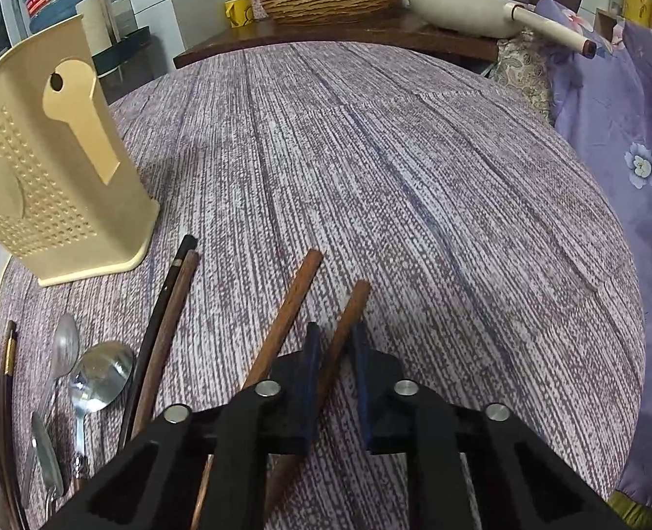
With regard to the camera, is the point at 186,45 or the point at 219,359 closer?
the point at 219,359

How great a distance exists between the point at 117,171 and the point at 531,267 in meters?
0.248

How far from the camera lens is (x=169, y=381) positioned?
12.4cm

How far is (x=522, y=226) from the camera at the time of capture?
0.153 metres

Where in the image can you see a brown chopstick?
(347, 321)

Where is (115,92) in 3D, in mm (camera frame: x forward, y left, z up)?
(558, 572, 455)

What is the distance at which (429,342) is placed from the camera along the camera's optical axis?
123 millimetres

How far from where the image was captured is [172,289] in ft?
0.486

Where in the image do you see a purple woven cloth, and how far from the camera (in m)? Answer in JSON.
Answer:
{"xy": [408, 160], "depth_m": 0.196}

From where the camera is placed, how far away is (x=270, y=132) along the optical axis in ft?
0.766

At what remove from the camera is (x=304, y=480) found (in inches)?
3.78

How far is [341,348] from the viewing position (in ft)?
0.412

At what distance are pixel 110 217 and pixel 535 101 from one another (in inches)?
28.13

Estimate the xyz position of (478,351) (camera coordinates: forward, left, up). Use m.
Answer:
(0.118, -0.067, -0.039)

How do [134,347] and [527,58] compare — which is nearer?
[134,347]

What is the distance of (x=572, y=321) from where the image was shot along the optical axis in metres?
0.115

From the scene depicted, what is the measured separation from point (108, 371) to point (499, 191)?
0.256 meters

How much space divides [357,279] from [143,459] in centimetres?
12.0

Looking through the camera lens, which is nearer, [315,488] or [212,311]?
[315,488]
